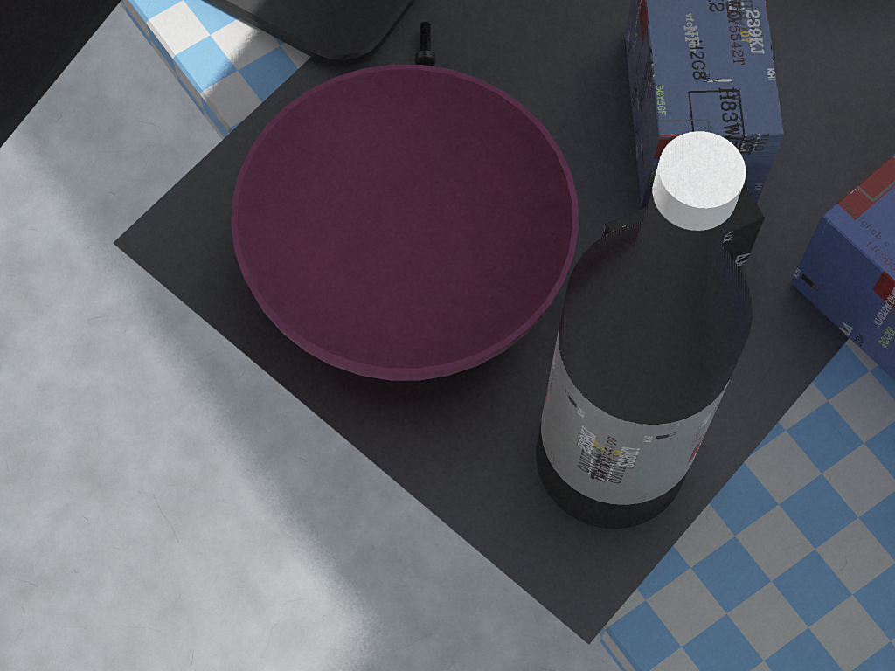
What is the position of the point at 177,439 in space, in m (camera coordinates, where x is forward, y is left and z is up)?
(1.620, 0.253, -0.097)

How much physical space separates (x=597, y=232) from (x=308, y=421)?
751 millimetres

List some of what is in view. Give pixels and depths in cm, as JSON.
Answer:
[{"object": "bolt", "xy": [425, 46], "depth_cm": 95.5}, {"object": "box", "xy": [703, 81], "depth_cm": 87.2}]

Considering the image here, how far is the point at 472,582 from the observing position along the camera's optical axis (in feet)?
5.15

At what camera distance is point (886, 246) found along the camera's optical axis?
2.734 ft

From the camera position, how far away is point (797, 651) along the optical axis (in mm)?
836

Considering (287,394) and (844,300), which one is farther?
(287,394)

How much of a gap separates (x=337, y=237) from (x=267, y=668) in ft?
2.37

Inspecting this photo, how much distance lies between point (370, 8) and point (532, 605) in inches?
29.38

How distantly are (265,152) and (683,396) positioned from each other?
288 millimetres

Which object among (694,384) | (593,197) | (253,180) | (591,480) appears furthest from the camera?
(593,197)

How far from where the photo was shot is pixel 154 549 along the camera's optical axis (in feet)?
5.17

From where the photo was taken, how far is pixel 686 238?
2.007ft

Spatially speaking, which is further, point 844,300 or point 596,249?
point 844,300

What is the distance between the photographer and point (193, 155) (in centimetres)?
173.8

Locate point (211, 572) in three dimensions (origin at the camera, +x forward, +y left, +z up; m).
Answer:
(1.570, 0.214, -0.215)

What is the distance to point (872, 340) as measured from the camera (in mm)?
880

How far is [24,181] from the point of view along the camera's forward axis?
172.4cm
